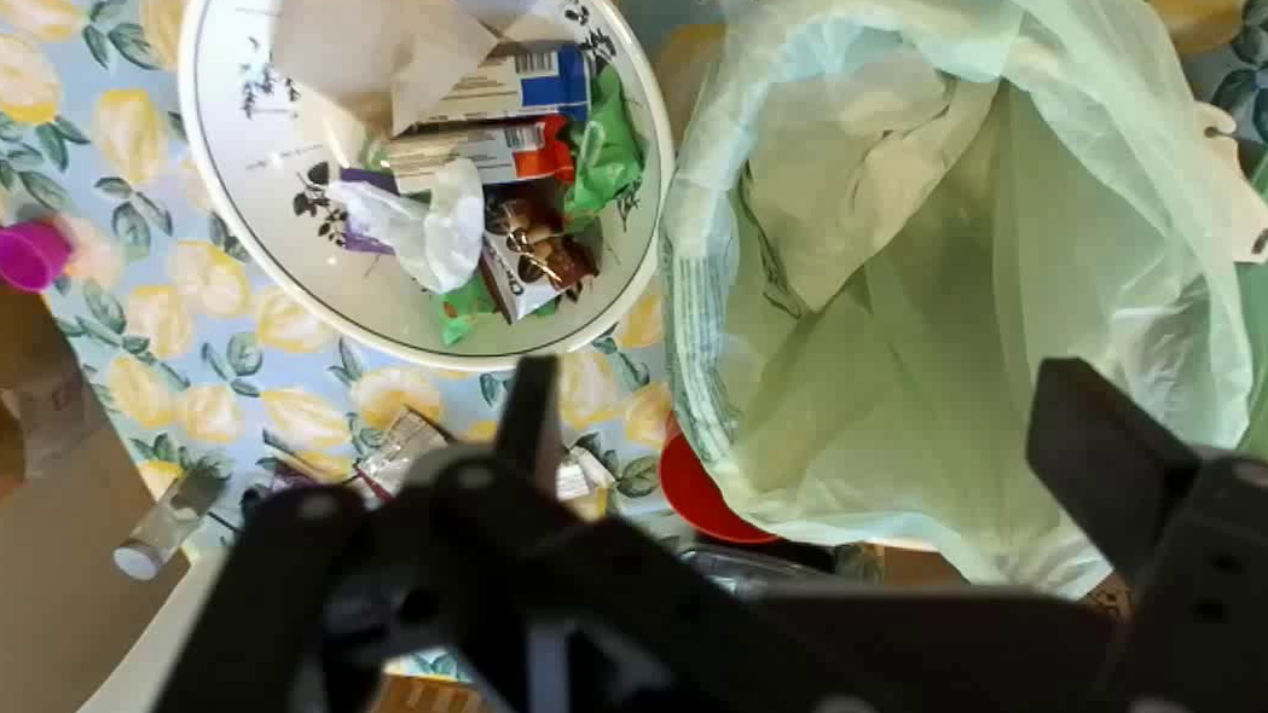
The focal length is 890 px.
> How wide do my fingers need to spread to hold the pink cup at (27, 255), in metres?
~0.065 metres
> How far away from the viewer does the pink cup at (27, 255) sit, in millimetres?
~743 millimetres
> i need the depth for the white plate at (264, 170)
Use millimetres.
~627 millimetres
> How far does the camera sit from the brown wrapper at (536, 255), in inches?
~23.6 inches
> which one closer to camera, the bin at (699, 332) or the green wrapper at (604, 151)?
the bin
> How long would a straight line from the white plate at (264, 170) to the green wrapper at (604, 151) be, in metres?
~0.255 metres
